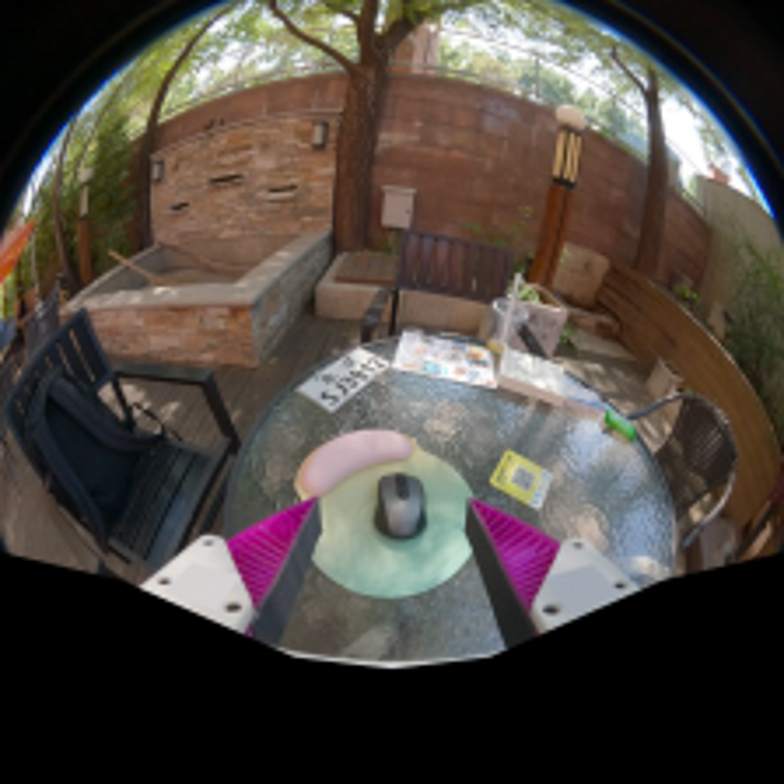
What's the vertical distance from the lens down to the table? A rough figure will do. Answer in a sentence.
It's 350 mm up.
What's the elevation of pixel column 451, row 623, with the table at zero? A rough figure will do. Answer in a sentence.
Its height is 0 mm.
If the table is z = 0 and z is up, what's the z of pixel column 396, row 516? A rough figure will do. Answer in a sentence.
It's 30 mm up.
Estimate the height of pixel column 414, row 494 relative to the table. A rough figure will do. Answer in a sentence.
It's 33 mm up.
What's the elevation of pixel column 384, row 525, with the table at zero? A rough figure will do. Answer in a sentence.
Its height is 18 mm.
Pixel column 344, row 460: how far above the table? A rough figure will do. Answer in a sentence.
Its height is 20 mm.
